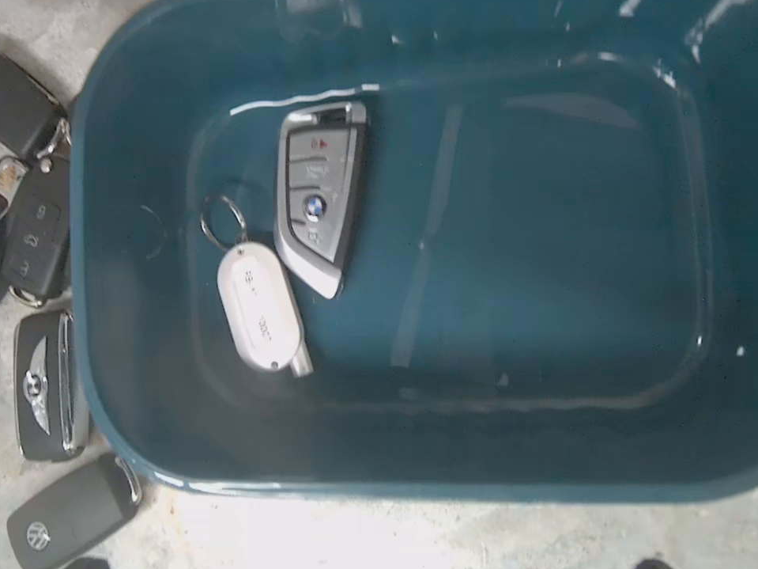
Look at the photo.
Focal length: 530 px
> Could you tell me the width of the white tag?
That'd be about 3.1 cm.
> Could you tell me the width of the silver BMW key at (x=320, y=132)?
That'd be about 3.6 cm.
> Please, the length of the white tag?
About 5.6 cm, I think.
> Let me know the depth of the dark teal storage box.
That's 21.7 cm.
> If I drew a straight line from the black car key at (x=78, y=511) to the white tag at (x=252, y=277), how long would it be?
I'd say 13.5 cm.
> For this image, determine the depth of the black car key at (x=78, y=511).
The black car key at (x=78, y=511) sits about 25.2 cm away.
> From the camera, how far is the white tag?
The depth is 23.7 cm.
